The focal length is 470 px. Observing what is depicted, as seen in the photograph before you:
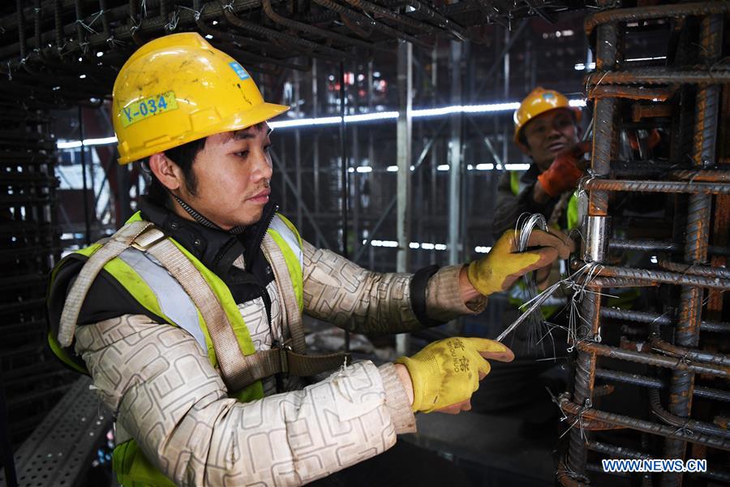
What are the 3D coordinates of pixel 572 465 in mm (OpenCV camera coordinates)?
(581, 622, 1306)

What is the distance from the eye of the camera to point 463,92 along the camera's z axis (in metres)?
7.73

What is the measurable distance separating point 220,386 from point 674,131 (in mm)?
1552

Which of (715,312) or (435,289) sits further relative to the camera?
(435,289)

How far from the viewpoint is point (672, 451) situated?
1202 millimetres

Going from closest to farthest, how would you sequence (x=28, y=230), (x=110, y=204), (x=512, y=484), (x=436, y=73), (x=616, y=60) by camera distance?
(x=616, y=60), (x=512, y=484), (x=28, y=230), (x=436, y=73), (x=110, y=204)

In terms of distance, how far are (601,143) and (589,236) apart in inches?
9.3

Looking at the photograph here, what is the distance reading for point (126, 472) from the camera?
1.56m

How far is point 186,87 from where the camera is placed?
158cm

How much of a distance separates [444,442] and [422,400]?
250 centimetres

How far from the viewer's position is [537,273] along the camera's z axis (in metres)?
1.95

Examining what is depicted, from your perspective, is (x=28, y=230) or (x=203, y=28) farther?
(x=28, y=230)

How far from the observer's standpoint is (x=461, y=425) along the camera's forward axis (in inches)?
148

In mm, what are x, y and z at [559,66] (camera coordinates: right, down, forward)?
(3847, -3493, 9227)

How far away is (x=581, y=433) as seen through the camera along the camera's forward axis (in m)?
1.24

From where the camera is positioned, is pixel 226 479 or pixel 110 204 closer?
pixel 226 479

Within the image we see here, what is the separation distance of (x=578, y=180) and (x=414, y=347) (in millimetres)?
4630

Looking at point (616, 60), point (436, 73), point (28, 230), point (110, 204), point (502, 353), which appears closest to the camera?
point (616, 60)

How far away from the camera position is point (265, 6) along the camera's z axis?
1.63m

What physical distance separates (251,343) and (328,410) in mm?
536

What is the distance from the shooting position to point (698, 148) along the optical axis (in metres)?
1.08

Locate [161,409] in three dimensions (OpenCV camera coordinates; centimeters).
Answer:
(-56, 45, 128)

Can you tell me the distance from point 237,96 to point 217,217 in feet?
1.46
